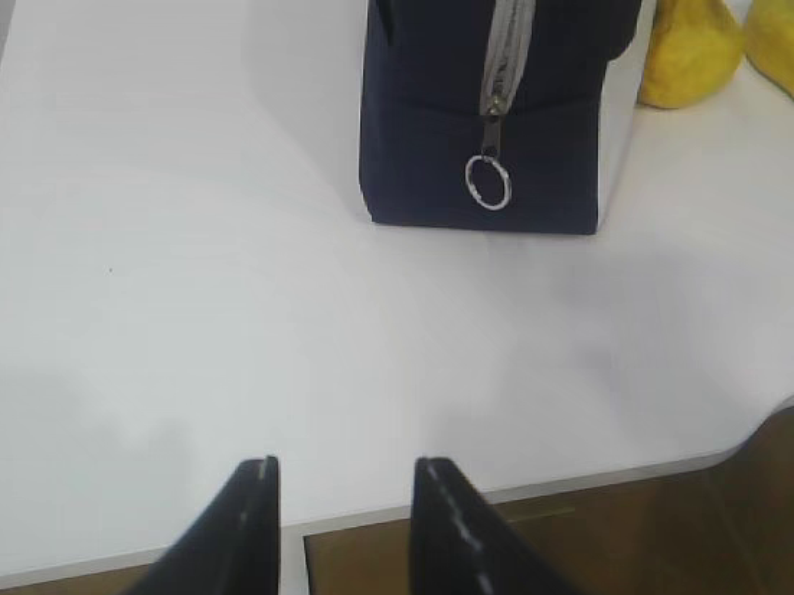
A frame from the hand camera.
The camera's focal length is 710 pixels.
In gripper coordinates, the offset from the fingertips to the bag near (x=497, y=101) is 7.7cm right, 5.1cm up and 27.0cm forward.
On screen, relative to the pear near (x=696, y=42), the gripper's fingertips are lower.
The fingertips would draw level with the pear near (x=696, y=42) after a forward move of 37.4cm.
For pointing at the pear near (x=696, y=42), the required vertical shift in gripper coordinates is up.
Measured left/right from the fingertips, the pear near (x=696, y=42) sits 21.8cm right.
